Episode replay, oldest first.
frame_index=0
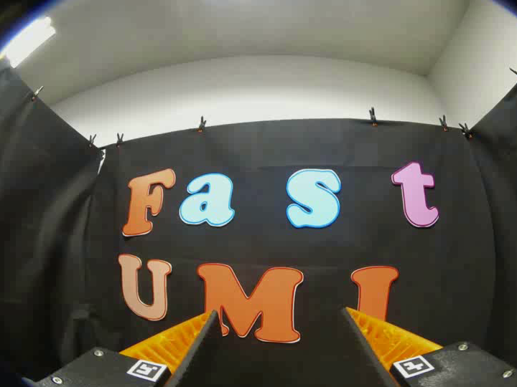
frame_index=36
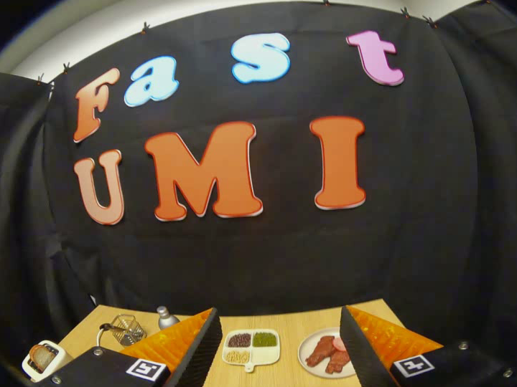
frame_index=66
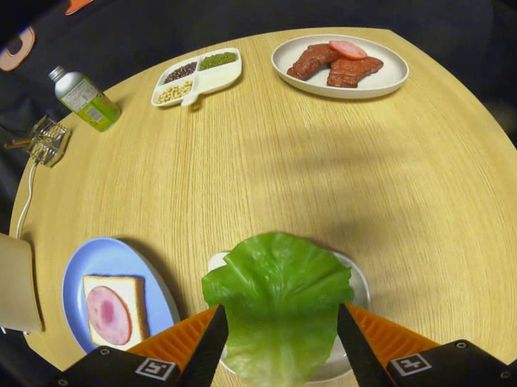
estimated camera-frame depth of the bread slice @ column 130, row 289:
20.5 cm
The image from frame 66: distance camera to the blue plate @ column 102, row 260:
23.9 cm
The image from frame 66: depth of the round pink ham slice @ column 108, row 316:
19.2 cm
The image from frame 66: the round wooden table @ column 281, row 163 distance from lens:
25.5 cm
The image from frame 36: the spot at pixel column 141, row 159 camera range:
73.5 cm
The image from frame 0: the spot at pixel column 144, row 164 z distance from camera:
109.3 cm
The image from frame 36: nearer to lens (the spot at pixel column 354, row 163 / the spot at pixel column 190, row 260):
The spot at pixel column 354, row 163
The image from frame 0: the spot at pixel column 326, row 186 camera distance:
80.8 cm
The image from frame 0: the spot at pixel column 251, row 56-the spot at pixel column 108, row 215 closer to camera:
The spot at pixel column 108, row 215
